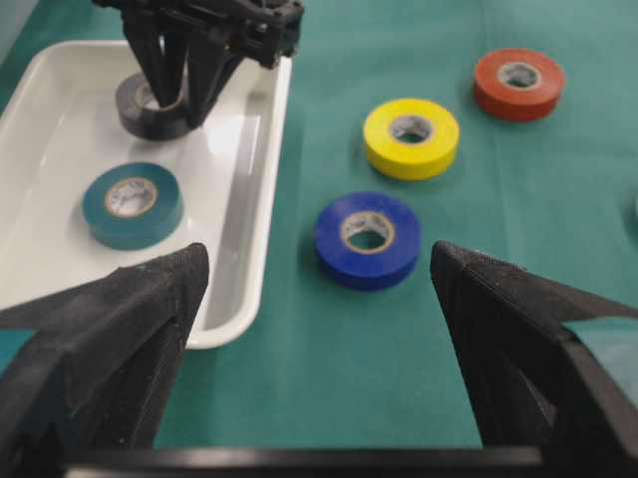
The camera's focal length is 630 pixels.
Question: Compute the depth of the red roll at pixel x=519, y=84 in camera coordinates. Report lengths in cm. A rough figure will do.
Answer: about 54 cm

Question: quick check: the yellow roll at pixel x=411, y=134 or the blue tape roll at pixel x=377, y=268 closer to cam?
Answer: the blue tape roll

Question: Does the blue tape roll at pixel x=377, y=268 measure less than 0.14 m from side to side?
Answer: yes

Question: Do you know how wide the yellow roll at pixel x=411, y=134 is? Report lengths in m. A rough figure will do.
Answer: about 0.07 m

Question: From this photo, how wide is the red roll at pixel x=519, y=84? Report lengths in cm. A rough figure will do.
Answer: about 7 cm

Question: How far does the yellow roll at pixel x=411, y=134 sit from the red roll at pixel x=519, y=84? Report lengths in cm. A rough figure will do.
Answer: about 11 cm

